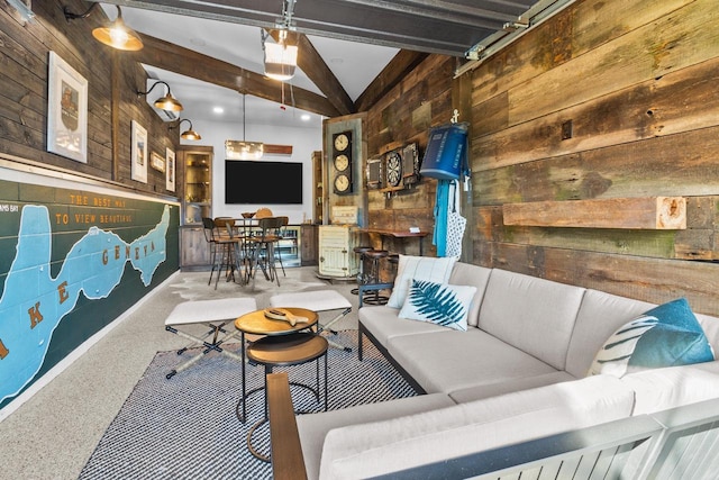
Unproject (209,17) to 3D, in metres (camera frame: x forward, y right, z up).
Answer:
(2.33, -1.02, 1.51)

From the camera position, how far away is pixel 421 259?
269 centimetres

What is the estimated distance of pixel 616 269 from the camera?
1.94 m

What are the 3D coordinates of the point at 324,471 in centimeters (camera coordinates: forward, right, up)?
(61, -6, -41)

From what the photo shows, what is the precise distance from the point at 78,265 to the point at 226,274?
11.4 feet

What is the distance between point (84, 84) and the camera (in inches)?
125

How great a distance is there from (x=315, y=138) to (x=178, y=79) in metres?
3.48

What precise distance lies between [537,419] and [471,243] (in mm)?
2611

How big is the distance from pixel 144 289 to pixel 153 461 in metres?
3.49

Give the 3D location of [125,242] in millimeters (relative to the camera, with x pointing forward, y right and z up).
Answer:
(3807, -2590, -25)

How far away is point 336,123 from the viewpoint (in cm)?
588

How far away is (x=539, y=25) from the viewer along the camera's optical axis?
2393 mm

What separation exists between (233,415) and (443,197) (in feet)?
8.01

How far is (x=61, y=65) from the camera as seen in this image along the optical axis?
275 centimetres

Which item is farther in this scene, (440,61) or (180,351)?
(440,61)

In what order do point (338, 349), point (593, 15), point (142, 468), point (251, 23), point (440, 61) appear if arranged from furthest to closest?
point (440, 61) → point (338, 349) → point (251, 23) → point (593, 15) → point (142, 468)

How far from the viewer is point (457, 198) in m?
3.18

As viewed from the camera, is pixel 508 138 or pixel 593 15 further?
pixel 508 138

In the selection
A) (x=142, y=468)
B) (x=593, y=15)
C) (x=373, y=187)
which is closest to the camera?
(x=142, y=468)

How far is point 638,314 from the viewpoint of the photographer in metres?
1.38

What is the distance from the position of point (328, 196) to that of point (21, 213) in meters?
4.38

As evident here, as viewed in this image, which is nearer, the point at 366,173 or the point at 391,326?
the point at 391,326

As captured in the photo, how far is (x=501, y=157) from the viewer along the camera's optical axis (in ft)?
9.10
